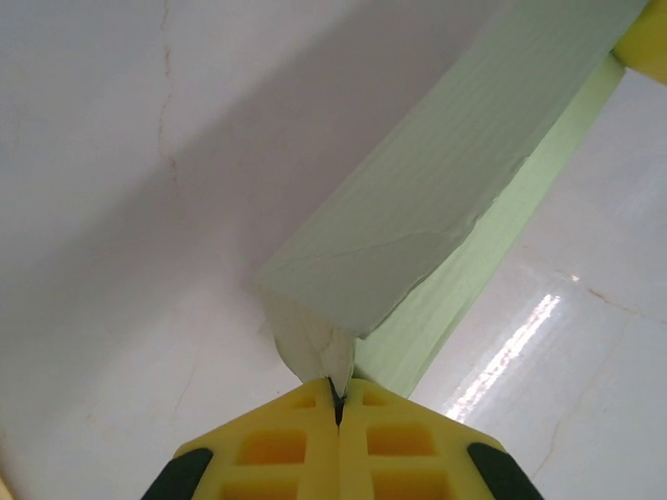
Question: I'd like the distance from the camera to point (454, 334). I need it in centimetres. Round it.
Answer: Around 23 centimeters

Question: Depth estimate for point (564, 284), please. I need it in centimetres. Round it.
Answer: Around 24 centimeters

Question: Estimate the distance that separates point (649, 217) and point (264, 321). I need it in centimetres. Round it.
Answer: Around 24 centimeters

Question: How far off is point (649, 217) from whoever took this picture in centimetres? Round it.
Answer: Around 25 centimeters

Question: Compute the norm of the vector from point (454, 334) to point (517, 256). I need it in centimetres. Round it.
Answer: Around 6 centimeters

